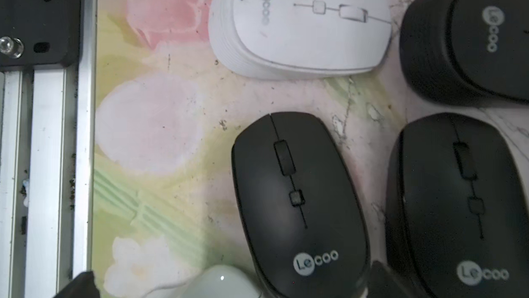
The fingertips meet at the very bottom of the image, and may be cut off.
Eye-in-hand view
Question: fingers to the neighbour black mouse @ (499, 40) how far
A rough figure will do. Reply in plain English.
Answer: Around 6 inches to the neighbour black mouse @ (499, 40).

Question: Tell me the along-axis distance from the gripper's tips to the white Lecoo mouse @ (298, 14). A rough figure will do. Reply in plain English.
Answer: 3 inches in the pointing direction.

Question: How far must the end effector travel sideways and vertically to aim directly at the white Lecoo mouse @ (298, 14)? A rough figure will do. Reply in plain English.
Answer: 1 inch right and 3 inches up in the gripper frame.

